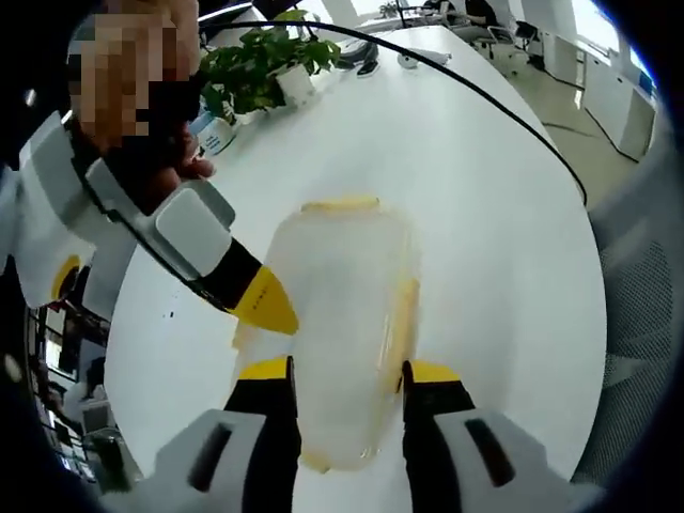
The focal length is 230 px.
distance from camera to the spot at column 526, row 294	14.8 cm
camera proximity the round white table at column 493, row 234 vs the spot at column 214, row 227	the spot at column 214, row 227
distance to the spot at column 379, row 125 minus distance to the spot at column 469, row 126	6.4 cm
spatial distance the spot at column 469, row 126 to the round white table at column 493, row 234	18.9 cm
the spot at column 266, row 275 distance to camera	9.5 cm
depth to the spot at column 512, row 296	15.3 cm
